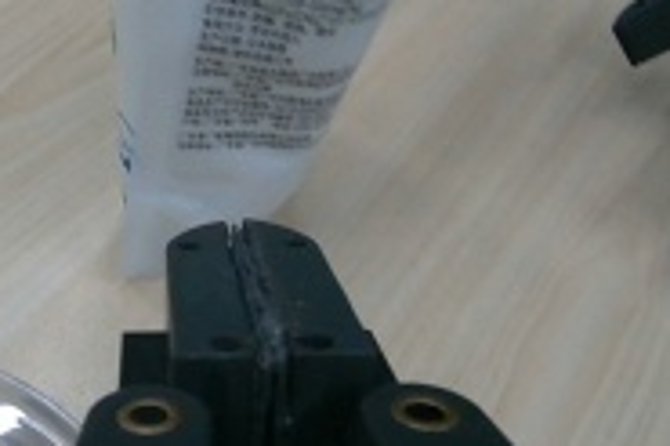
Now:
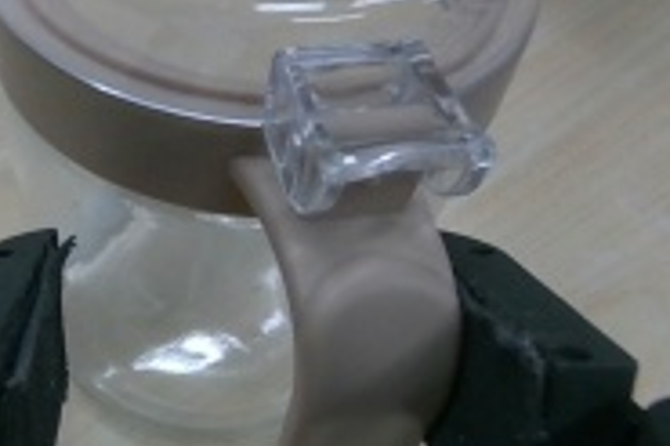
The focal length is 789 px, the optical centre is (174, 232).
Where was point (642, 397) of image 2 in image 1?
out of view
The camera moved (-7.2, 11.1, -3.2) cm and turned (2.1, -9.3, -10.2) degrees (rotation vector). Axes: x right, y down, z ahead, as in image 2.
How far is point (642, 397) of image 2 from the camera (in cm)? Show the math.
In image 1: out of view, so can't triangulate
Depth by eye ≈ 17.5 cm
